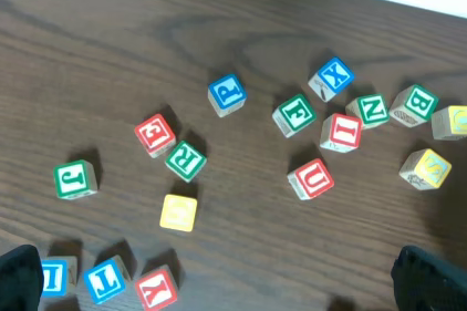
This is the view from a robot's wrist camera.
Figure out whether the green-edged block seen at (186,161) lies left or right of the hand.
Pretty sure it's left.
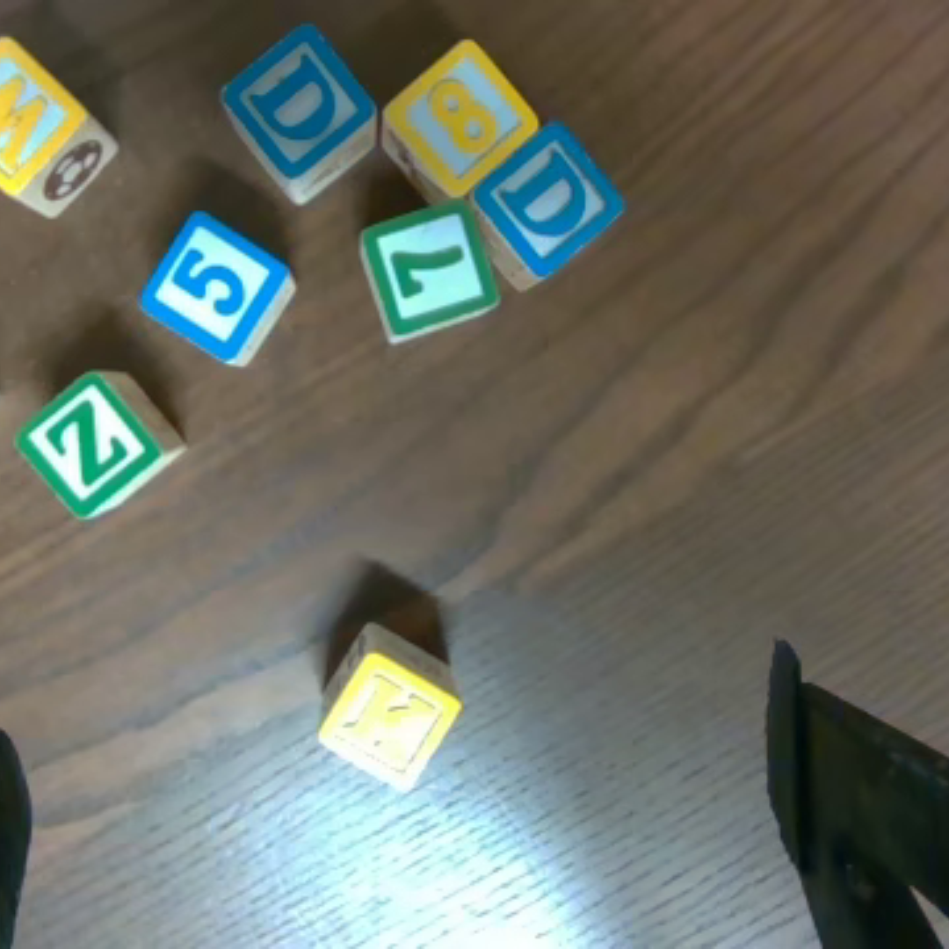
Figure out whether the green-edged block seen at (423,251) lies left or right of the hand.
Pretty sure it's right.
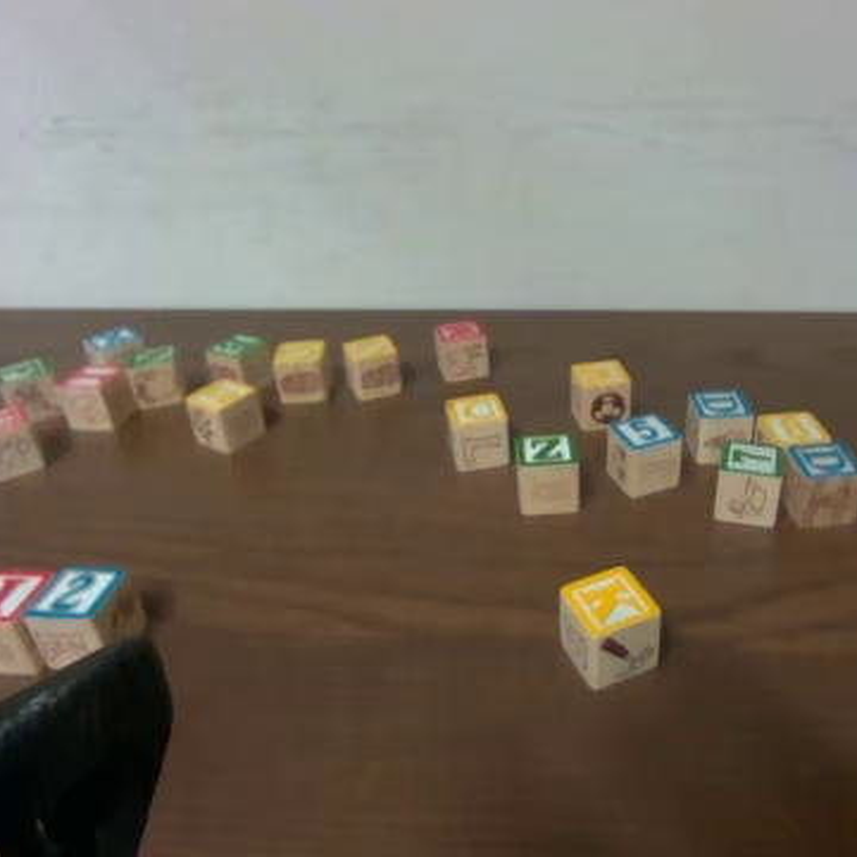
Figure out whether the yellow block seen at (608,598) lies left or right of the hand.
Pretty sure it's right.
